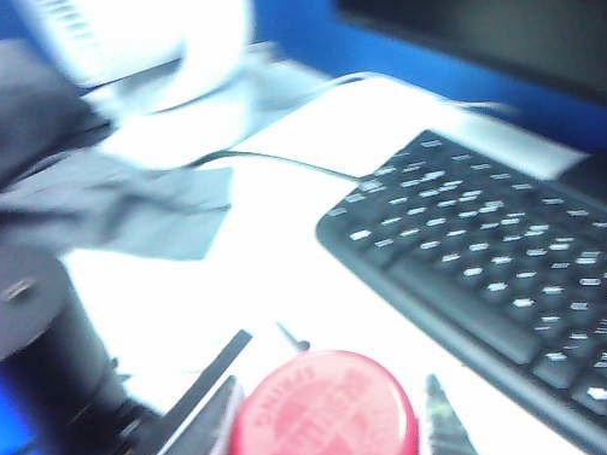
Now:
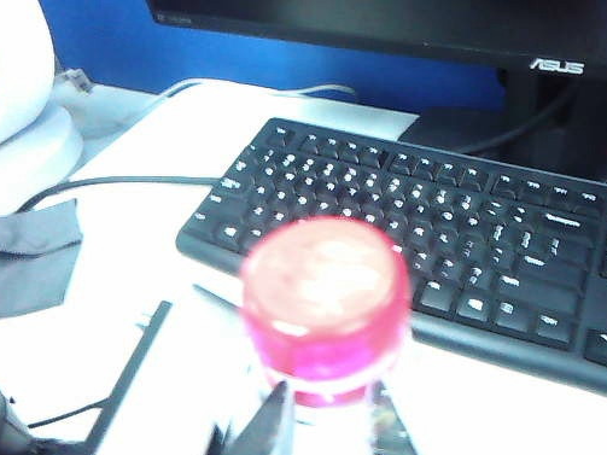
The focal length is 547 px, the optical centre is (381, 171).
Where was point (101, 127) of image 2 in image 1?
[278, 101]
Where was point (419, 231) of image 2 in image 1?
[549, 290]
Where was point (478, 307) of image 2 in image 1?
[598, 397]
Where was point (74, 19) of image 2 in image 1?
out of view
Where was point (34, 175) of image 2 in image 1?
[211, 135]
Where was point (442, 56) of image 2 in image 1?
out of view
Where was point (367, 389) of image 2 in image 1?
moved
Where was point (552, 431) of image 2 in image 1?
out of view
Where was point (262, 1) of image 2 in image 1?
[440, 15]
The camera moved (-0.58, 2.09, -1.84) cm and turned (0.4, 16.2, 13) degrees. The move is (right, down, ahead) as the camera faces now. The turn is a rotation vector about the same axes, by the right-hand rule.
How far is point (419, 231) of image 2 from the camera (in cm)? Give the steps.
In image 1: (549, 290)
Lens distortion: small
Without the rotation = (549, 290) rotated by (-0.4, -16.2, -13) degrees = (412, 266)
Shift in y = 266 - 231 = 35 px
Pixels from centre = 266 - 171 = 95 px
Depth = (focal length * move down - pixels from centre * move ahead) / shift = (547 * 2.09 - 95 * (-1.84)) / 35 = (1143.23 - (-174.8)) / 35 = 1318.03 / 35 = 37.7 cm
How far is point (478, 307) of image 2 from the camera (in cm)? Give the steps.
In image 1: (598, 397)
Lens distortion: small
Without the rotation = (598, 397) rotated by (-0.4, -16.2, -13) degrees = (476, 350)
Shift in y = 350 - 307 = 43 px
Pixels from centre = 350 - 171 = 179 px
Depth = (focal length * move down - pixels from centre * move ahead) / shift = (547 * 2.09 - 179 * (-1.84)) / 43 = (1143.23 - (-329.36)) / 43 = 1472.59 / 43 = 34.2 cm
